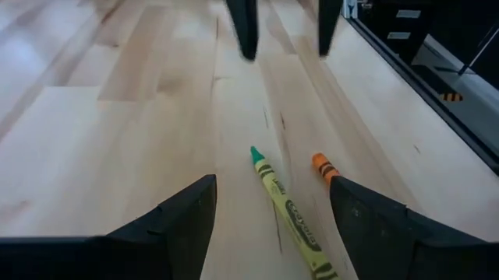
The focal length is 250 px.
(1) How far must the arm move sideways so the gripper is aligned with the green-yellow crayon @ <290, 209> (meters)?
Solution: 0.010 to the right
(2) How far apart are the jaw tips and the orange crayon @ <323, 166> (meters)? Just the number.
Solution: 0.057
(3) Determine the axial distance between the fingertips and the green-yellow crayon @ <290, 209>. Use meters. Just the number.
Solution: 0.014
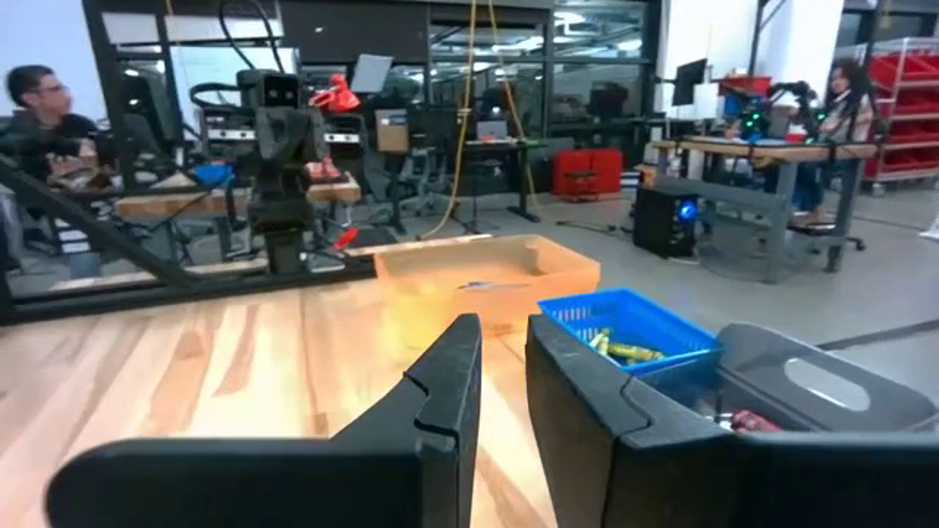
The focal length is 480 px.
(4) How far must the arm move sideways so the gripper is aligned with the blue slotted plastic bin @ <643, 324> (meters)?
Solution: 0.172 to the right
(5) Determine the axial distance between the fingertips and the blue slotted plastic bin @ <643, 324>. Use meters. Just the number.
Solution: 0.347
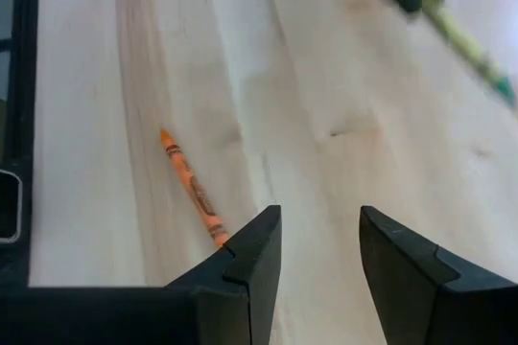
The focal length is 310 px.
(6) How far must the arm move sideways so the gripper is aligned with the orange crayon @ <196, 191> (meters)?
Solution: 0.073 to the left
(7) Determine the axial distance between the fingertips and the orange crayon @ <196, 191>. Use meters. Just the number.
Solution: 0.079
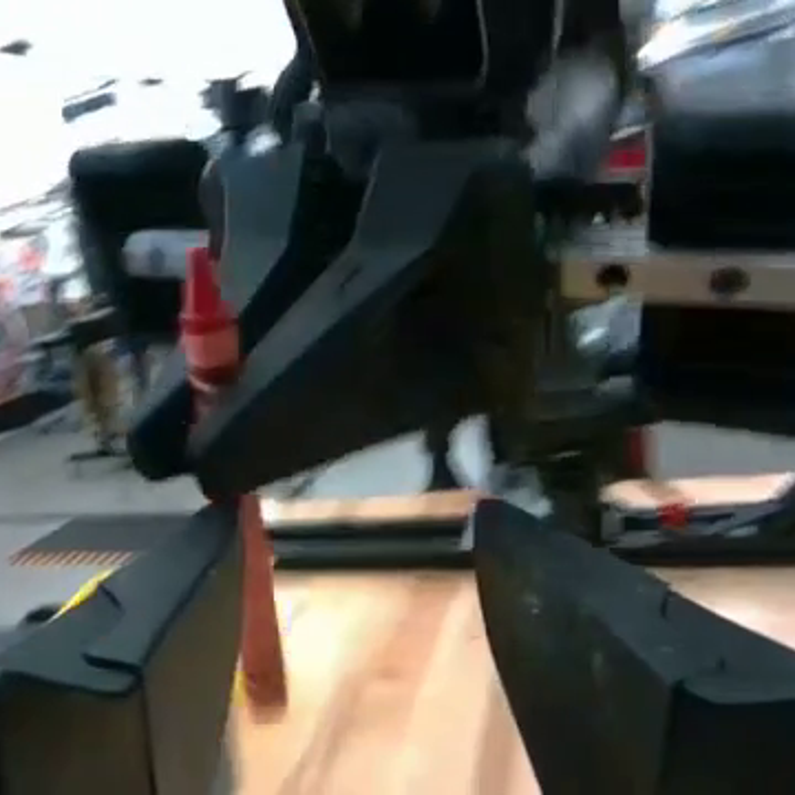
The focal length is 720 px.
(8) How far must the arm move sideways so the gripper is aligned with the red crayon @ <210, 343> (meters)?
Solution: 0.025 to the left
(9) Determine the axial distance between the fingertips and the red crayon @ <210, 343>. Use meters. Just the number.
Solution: 0.019
